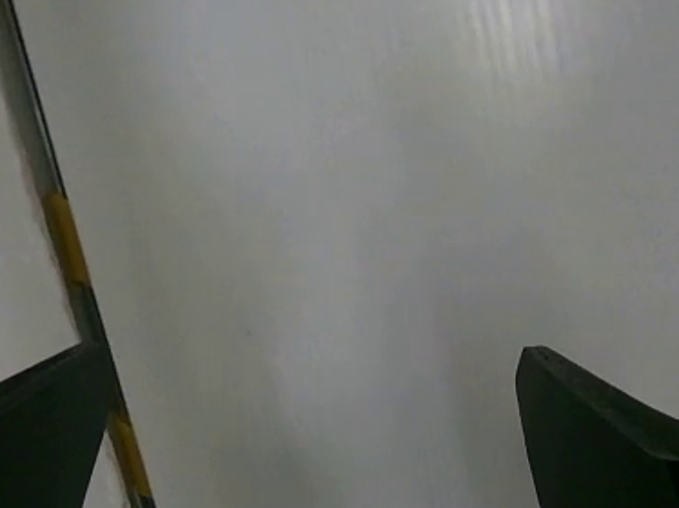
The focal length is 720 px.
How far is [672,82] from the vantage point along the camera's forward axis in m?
0.236

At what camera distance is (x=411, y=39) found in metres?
0.251

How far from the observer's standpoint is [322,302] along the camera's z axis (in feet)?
0.894

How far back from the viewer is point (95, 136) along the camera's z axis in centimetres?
28.1

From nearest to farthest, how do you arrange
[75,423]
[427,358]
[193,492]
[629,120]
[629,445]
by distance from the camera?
1. [629,445]
2. [75,423]
3. [629,120]
4. [427,358]
5. [193,492]

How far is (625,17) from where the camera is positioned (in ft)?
0.775

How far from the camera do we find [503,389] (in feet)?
0.865

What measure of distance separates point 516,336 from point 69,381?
174 millimetres

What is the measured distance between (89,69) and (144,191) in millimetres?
51

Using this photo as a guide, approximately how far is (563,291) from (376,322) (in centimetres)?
6.9

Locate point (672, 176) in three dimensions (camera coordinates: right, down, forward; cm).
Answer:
(11.3, -2.6, 24.1)

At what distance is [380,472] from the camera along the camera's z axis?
0.914 feet

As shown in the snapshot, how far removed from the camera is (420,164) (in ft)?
0.844

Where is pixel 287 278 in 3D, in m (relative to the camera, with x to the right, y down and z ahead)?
(-0.020, 0.009, 0.274)

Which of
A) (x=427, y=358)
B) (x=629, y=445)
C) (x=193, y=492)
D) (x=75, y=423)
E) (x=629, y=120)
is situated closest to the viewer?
(x=629, y=445)

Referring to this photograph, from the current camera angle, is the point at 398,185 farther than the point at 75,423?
Yes

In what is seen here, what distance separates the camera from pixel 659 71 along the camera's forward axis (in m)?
0.237

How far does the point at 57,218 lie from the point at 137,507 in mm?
127

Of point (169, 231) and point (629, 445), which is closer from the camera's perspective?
point (629, 445)

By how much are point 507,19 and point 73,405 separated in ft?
0.621

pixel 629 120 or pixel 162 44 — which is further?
pixel 162 44

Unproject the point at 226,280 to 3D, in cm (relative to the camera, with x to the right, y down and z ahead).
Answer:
(-4.4, 1.0, 27.9)

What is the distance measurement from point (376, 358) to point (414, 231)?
51 mm
